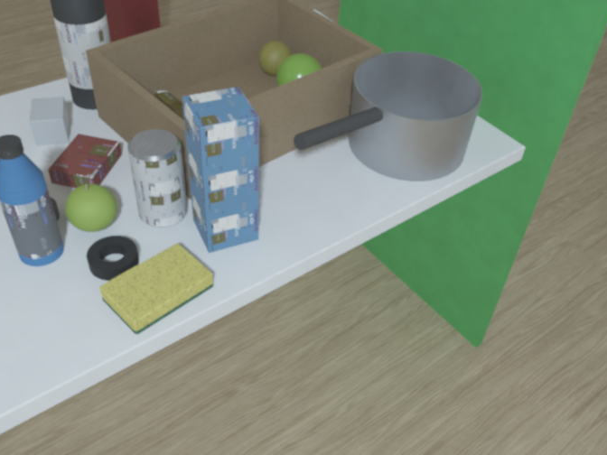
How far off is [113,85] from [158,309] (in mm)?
384

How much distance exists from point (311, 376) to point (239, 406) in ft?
0.568

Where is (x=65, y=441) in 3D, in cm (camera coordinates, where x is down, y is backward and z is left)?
(43.1, -134.8, 47.9)

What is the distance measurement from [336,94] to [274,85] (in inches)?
7.03

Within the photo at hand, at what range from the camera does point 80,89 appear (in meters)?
1.076

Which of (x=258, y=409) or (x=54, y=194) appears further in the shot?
(x=258, y=409)

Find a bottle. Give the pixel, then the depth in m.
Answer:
[25,203], 0.776 m

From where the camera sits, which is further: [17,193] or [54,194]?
[54,194]

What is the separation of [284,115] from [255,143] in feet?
0.703

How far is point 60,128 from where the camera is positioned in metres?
1.012

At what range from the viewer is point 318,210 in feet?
3.114

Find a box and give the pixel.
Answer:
[223,166]

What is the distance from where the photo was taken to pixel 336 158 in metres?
1.041

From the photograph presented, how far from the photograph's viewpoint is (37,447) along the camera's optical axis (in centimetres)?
133.6

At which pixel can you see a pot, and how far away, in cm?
[408,97], 112.6 cm

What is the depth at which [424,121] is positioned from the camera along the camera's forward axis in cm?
92.9

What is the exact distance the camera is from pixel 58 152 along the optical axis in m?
1.016

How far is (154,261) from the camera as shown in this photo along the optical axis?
2.718ft

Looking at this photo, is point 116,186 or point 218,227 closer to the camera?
point 218,227

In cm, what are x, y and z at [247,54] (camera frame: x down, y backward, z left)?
(-31.8, -121.1, 10.3)
